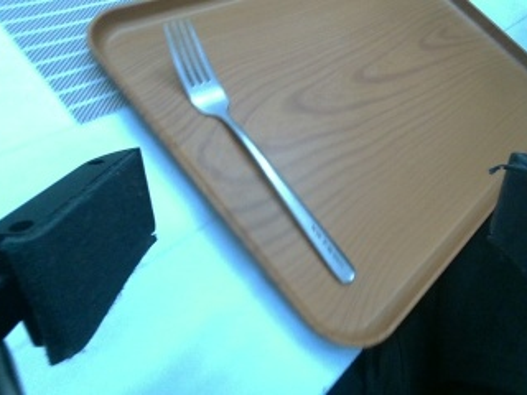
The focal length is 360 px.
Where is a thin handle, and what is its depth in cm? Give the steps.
Pixel: (330, 252)
Opposite edges: (235, 120), (351, 282)
Span in pixels = sqrt((351 - 235)**2 + (282 - 120)**2) = 199 px
Real span ~ 12.4 cm
Distance = focal length * real span / span in pixels = 360 * 12.4 / 199 = 22.4 cm
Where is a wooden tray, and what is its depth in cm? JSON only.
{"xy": [391, 96], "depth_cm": 29.4}
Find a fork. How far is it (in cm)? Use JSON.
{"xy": [200, 81], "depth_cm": 23.8}
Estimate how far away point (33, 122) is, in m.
0.196
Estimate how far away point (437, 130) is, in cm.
29.1
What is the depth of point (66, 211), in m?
0.062
